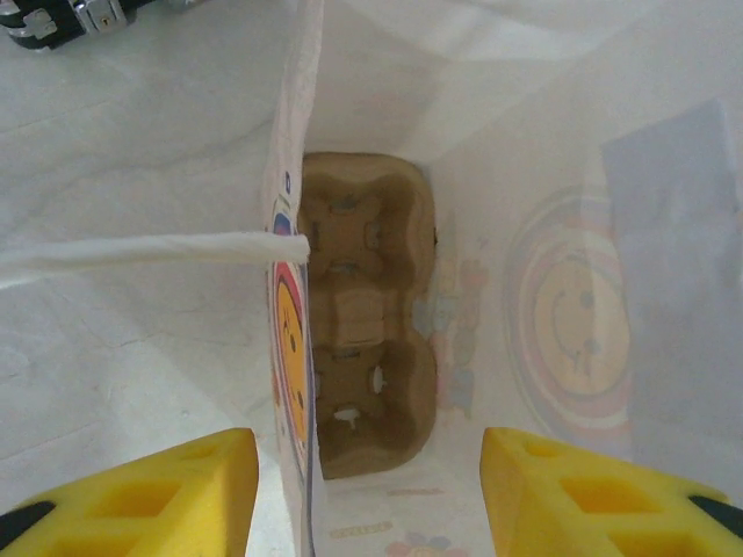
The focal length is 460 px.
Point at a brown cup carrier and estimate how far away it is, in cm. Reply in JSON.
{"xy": [367, 203], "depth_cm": 32.9}
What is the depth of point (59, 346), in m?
0.302
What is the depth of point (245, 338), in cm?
33.5
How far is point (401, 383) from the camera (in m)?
0.322
